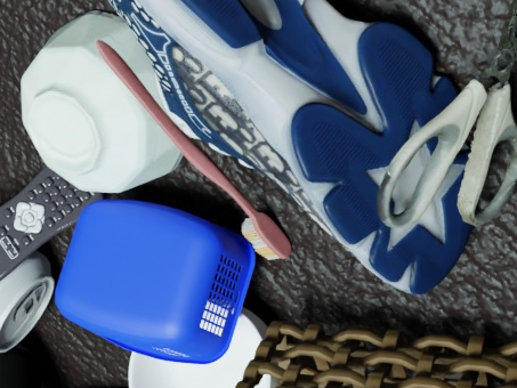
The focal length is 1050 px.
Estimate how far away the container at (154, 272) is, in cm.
67.0
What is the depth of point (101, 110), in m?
0.629
